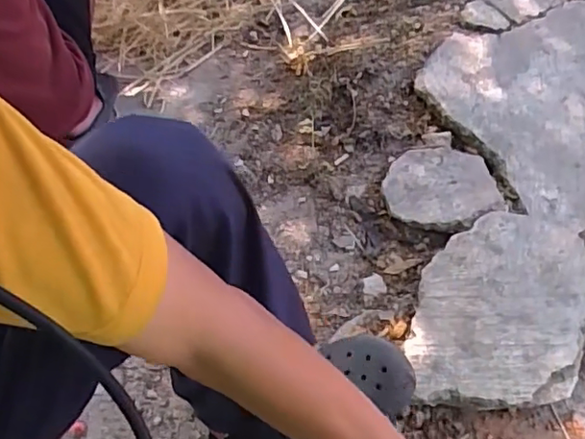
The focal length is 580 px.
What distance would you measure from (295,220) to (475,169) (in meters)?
0.35

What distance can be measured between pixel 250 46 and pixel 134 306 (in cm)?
125.0

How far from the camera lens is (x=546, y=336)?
2.607ft

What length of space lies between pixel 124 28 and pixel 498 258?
1.22 metres

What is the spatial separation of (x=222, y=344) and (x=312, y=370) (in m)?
0.07

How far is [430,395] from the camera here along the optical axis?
0.78 metres

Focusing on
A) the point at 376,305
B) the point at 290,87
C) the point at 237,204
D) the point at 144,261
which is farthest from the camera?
the point at 290,87

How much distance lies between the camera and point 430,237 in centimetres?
98.3

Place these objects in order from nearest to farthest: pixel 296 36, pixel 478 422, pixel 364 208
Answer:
pixel 478 422 → pixel 364 208 → pixel 296 36

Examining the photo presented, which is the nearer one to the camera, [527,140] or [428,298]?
[428,298]

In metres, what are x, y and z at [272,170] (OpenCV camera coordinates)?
(-0.040, -0.099, 1.162)

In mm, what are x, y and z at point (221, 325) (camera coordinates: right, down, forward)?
(-46, 69, 376)

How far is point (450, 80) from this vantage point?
1163 mm

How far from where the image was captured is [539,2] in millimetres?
1300

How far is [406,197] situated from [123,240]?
762 mm

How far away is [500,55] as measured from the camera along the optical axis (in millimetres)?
1197

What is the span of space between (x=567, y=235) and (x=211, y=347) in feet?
2.35

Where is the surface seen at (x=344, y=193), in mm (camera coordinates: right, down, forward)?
(97, -48, 1069)

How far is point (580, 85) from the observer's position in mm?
1172

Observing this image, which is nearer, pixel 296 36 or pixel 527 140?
pixel 527 140

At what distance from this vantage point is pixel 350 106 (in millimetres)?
1185

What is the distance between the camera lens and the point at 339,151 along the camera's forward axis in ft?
3.77
